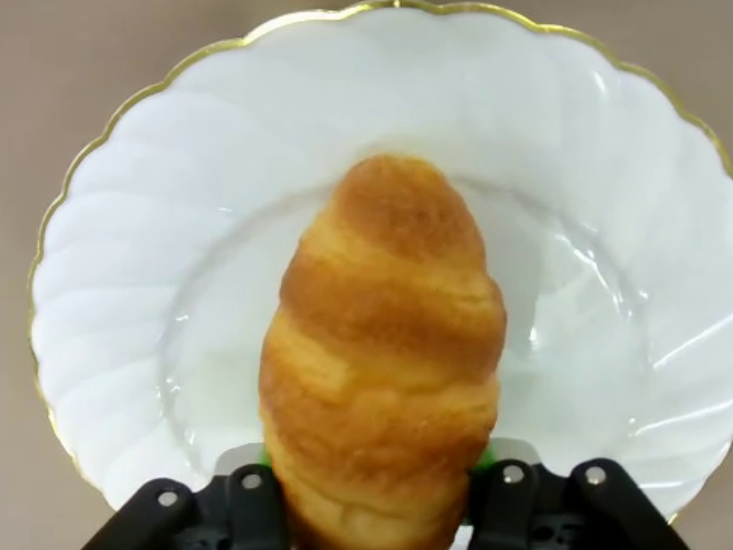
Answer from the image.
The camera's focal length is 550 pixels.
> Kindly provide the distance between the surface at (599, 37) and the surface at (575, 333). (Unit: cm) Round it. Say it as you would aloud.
Seven centimetres.
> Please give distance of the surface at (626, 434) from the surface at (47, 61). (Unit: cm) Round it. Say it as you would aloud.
Nineteen centimetres.
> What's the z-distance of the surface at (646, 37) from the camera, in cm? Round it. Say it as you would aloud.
Eleven centimetres.
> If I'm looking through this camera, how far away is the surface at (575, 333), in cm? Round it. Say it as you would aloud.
Thirteen centimetres.
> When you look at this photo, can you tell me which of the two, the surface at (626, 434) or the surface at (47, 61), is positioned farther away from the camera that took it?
The surface at (626, 434).
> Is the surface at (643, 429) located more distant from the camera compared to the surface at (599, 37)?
Yep.
